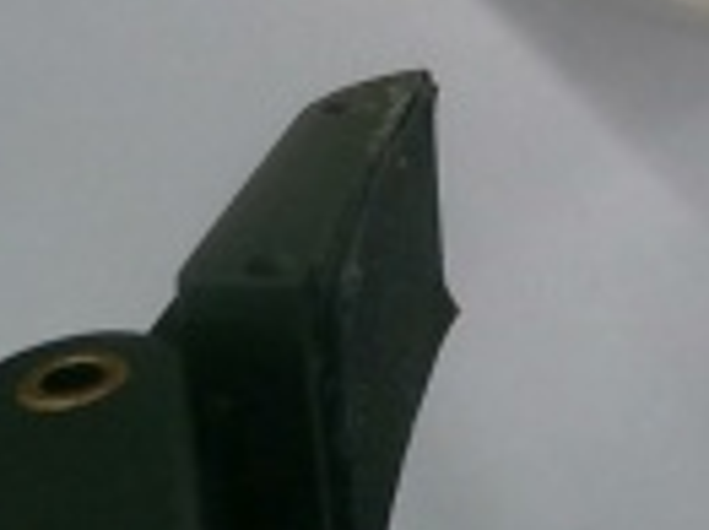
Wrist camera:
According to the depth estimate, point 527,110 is 7.5 inches from the camera.
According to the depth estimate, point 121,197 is 8.7 inches from the camera.
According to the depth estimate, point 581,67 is 7.5 inches from the camera.
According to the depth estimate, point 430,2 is 8.2 inches from the camera.
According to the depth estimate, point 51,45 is 9.7 inches from the camera.
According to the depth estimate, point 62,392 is 3.1 inches from the camera.
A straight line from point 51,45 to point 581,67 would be 4.3 inches long.
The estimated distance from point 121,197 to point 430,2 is 2.5 inches.
